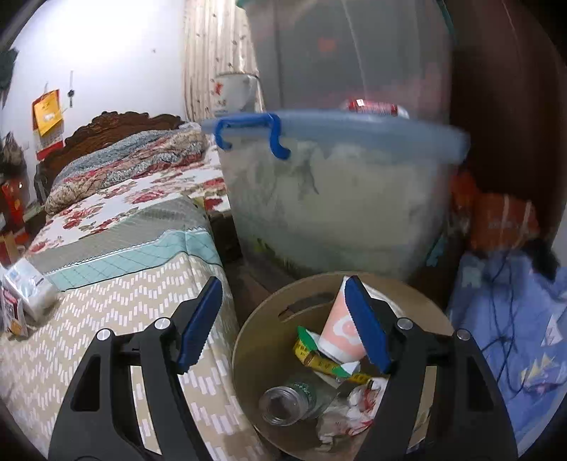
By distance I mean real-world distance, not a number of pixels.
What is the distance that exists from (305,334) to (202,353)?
0.397 feet

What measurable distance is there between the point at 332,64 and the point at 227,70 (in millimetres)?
1438

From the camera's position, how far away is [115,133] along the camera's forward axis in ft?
5.15

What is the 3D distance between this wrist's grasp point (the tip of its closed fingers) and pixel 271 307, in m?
0.11

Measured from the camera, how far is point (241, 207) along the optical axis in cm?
43.6

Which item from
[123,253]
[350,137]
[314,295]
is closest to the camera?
[350,137]

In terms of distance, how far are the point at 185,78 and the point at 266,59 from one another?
7.391ft

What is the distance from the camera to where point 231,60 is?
1174 millimetres

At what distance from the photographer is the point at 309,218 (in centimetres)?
28.6

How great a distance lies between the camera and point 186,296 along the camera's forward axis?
0.21 m

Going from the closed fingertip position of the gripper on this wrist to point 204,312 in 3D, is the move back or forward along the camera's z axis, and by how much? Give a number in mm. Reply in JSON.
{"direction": "back", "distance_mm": 45}

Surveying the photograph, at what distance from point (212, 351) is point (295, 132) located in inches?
8.77

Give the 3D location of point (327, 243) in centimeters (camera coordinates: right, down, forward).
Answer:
(5.8, 2.0, 28.1)

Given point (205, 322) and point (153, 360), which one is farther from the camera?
point (205, 322)

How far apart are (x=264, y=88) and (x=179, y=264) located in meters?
0.34

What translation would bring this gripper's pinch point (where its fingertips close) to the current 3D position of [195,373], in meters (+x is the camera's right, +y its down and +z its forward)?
(-0.072, 0.080, 0.007)

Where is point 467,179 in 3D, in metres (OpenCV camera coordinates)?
(0.775, -0.203, 0.663)

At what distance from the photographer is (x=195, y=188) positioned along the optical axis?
0.78 m

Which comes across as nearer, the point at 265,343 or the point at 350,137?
the point at 350,137

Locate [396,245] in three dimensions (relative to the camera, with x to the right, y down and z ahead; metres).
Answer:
(0.130, 0.020, 0.227)

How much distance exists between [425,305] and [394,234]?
0.299ft

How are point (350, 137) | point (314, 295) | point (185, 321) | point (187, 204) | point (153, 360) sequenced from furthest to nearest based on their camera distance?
point (187, 204) > point (314, 295) > point (350, 137) > point (185, 321) > point (153, 360)

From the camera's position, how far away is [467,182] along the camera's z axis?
2.165ft

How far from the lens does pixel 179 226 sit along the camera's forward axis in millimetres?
373

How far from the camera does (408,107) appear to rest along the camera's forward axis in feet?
0.67

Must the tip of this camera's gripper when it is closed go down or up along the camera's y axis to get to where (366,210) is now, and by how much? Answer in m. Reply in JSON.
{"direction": "up", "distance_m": 0.056}

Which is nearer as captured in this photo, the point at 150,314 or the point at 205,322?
the point at 205,322
